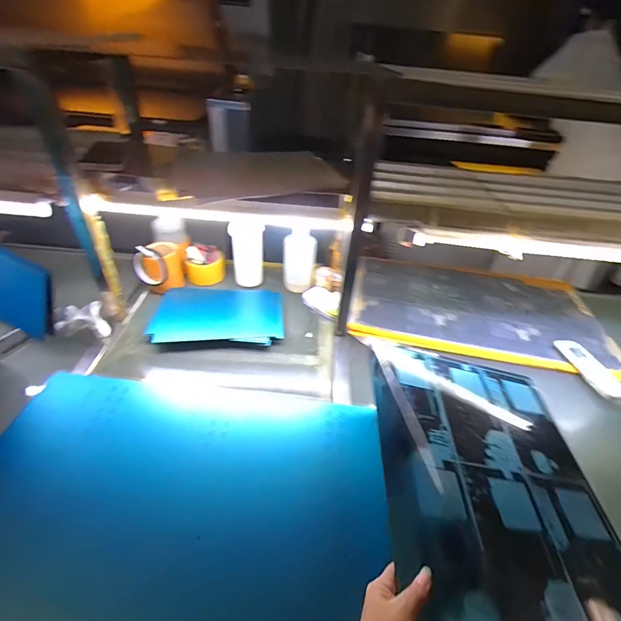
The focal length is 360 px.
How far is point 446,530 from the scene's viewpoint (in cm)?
45.2

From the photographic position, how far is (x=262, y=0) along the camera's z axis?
1863 mm

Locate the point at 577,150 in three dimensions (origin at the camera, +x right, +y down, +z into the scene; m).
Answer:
(1.105, -0.662, 1.482)

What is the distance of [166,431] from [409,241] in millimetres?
542

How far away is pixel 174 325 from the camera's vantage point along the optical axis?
760 mm

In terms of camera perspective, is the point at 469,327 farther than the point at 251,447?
Yes

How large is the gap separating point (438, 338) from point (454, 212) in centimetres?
30.0

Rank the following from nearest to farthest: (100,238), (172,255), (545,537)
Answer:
(545,537) < (100,238) < (172,255)

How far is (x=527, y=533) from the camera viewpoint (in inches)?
18.42

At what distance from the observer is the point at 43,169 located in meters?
0.54

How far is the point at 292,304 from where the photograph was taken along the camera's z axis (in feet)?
2.88

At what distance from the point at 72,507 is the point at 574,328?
1084 millimetres

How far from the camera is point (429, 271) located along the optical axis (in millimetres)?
1054

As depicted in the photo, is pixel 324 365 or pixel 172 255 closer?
pixel 324 365

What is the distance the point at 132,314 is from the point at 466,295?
0.83 metres

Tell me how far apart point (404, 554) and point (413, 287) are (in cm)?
68.4

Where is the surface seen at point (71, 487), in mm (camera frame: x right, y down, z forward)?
(-343, 254, 516)

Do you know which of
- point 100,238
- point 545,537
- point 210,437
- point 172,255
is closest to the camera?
point 545,537

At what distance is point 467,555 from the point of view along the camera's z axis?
0.44m

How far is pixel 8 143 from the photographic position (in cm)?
41.4

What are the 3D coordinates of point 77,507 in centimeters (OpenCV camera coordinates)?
(-33.2, 28.0, 51.0)

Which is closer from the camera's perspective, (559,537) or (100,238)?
(559,537)

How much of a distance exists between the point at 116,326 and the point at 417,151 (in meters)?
1.46
